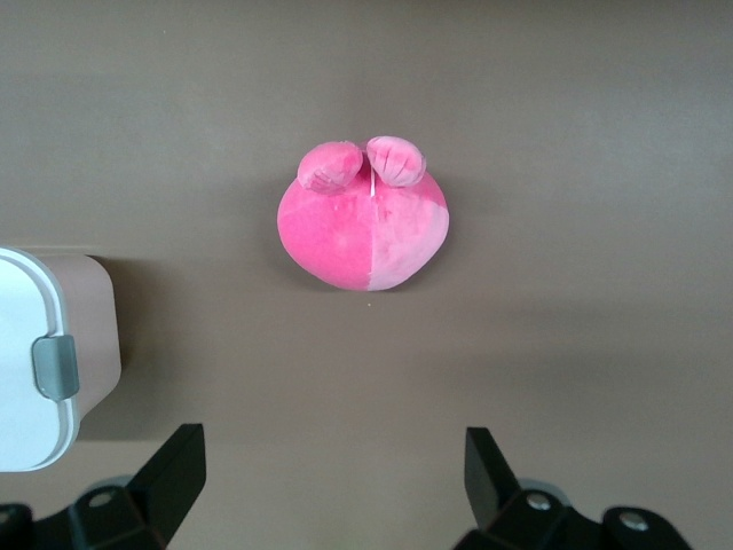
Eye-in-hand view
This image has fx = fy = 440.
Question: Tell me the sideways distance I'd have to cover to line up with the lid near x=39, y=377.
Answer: Left by 31.7 centimetres.

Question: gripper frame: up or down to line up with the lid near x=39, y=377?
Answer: Down.

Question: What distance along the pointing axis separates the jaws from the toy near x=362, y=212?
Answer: Around 26.9 centimetres.

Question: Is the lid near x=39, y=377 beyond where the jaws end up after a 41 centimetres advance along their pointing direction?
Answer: No.

